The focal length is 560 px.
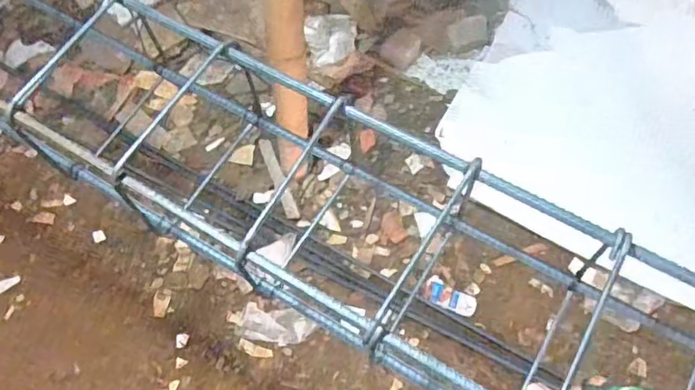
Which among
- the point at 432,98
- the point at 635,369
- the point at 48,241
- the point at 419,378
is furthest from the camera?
the point at 432,98

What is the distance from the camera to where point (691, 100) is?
179.1 cm

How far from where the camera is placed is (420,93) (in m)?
1.758

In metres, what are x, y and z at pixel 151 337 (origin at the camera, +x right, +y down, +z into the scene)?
(-0.487, 0.355, 1.399)

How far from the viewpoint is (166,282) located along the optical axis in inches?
58.07

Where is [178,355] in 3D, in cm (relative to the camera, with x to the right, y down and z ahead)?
(-41.4, 39.3, 137.5)

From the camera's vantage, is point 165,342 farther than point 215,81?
No

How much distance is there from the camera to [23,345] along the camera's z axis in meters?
1.386

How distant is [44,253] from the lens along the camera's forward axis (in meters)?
1.515

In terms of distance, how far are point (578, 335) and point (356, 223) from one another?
63.3 cm

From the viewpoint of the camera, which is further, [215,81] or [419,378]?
[215,81]

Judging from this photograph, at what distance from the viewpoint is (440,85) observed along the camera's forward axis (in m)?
1.802

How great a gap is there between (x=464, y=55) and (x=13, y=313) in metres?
1.494

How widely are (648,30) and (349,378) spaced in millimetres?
1437

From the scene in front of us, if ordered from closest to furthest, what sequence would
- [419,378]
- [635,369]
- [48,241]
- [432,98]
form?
[419,378]
[635,369]
[48,241]
[432,98]

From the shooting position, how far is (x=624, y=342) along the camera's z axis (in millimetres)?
1397

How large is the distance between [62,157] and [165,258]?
2.674ft

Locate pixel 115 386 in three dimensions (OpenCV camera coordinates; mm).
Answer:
(-543, 450, 1318)

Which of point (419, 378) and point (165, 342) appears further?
point (165, 342)

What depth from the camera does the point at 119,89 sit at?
67.19 inches

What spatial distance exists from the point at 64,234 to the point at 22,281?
0.521ft

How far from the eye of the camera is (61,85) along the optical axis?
1.786 meters

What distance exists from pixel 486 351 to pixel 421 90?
0.816 meters
